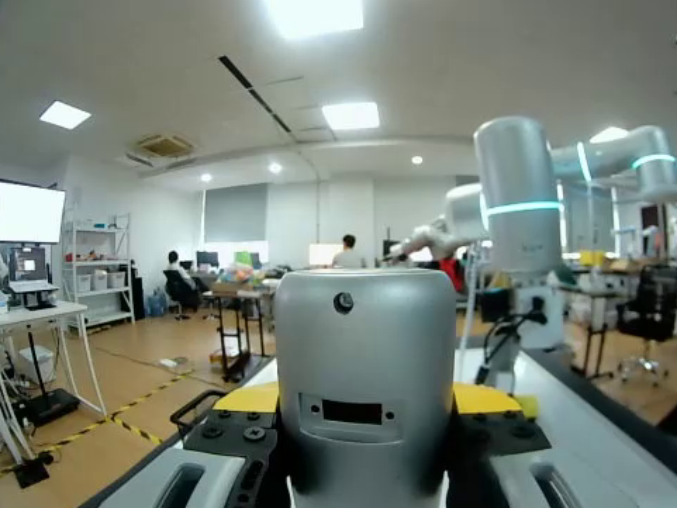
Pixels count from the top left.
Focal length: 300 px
Pixel x=168, y=182 is farther from the camera than pixel x=570, y=124 by 221 cm.
The camera depth at pixel x=466, y=56 is 195 cm.
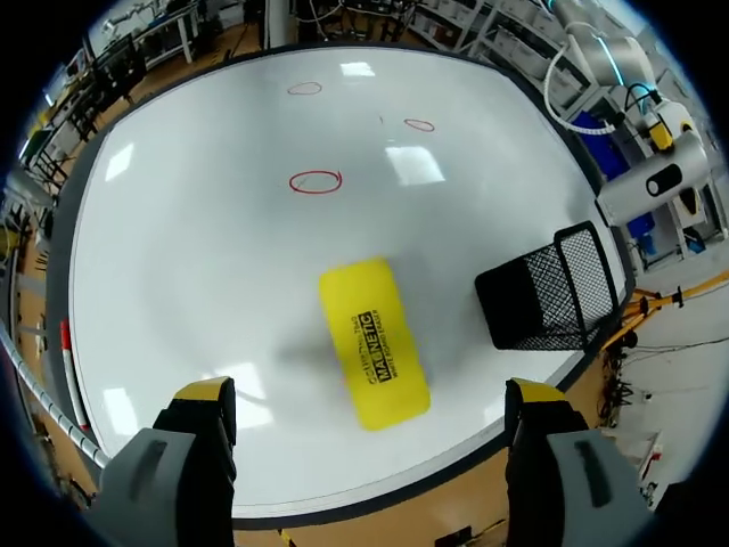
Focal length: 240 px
The camera depth at pixel x=174, y=244 is 16 cm.
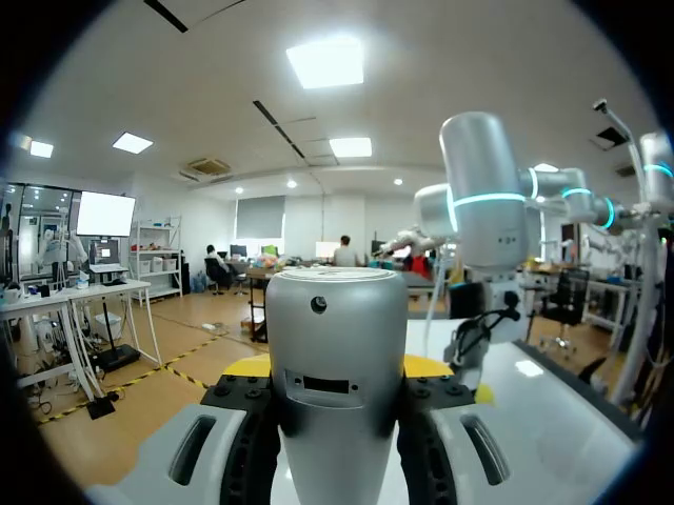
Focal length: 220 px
The camera depth at pixel x=476, y=369 is 21 cm.
